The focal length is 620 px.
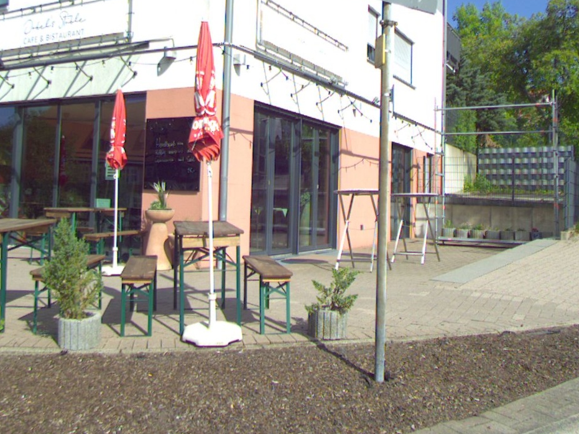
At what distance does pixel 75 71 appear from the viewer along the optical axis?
31.5 feet

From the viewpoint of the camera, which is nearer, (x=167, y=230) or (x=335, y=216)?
(x=167, y=230)

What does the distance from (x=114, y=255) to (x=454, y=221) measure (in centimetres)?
1058

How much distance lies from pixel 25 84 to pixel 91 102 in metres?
1.49

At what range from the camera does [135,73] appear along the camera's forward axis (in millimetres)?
8962

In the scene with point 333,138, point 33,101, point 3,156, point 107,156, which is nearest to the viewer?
point 107,156

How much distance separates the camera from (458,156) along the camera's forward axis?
2189 centimetres

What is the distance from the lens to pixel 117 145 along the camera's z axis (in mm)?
7655

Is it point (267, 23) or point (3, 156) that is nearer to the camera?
point (267, 23)

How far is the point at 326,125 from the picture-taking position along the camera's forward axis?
12.3 metres

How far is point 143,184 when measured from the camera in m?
8.90

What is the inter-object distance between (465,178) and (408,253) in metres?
11.6

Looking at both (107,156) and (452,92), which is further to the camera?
(452,92)

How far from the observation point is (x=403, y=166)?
17360 millimetres

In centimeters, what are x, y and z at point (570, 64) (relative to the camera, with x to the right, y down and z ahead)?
(1082, -573, 2438)

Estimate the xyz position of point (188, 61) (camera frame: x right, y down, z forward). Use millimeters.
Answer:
(-1439, -2133, 8551)

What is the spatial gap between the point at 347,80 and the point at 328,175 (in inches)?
76.3

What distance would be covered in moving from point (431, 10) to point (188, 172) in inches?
196

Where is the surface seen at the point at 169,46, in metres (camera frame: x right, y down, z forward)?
(-1.52, -2.06, 7.55)

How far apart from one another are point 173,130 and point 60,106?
277 centimetres

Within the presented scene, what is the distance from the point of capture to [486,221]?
14816mm

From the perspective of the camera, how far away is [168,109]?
342 inches

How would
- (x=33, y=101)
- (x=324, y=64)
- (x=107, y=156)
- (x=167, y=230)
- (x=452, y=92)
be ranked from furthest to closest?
(x=452, y=92), (x=324, y=64), (x=33, y=101), (x=167, y=230), (x=107, y=156)
